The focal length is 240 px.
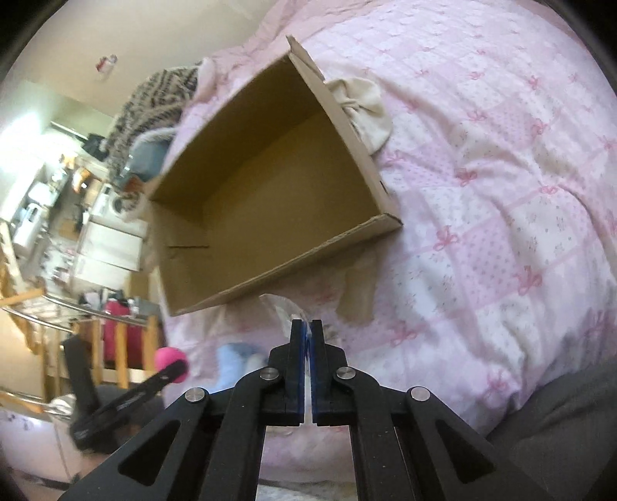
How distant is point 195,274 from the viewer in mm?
328

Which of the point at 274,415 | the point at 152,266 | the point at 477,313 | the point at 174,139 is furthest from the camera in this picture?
the point at 152,266

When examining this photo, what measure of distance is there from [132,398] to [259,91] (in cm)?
32.9

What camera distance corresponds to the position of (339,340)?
0.221 metres

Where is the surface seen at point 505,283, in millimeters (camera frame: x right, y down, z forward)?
(160, 13, 141)

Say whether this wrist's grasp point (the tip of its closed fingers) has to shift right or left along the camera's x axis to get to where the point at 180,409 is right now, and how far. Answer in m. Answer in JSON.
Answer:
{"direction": "left", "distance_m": 0.041}

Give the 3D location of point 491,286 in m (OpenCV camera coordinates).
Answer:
(0.150, 0.016, 0.149)

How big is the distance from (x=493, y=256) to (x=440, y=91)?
236mm

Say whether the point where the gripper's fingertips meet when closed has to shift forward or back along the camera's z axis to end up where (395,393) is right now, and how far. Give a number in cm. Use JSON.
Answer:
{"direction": "back", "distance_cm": 5.9}

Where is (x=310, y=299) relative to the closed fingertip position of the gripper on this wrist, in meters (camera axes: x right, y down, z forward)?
(0.003, -0.002, 0.128)

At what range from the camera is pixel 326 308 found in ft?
0.795

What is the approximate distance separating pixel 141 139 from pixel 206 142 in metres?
0.570

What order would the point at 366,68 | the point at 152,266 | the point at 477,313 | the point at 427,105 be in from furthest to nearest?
1. the point at 152,266
2. the point at 366,68
3. the point at 427,105
4. the point at 477,313

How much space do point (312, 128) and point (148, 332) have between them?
5.448 feet

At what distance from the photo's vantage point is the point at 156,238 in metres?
0.289

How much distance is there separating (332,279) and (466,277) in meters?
0.134

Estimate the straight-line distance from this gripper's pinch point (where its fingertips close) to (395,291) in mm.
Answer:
101

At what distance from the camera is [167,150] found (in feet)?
2.035

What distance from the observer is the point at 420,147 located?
0.759 feet

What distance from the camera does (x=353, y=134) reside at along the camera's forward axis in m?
0.179

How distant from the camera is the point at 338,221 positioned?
9.94 inches

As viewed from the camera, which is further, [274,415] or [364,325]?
[364,325]

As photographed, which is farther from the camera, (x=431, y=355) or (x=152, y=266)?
(x=152, y=266)

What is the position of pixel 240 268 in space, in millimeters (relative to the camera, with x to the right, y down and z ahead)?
(-95, 2, 333)

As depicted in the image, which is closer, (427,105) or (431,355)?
(431,355)

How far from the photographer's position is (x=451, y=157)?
20.7 centimetres

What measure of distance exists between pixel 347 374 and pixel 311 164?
247mm
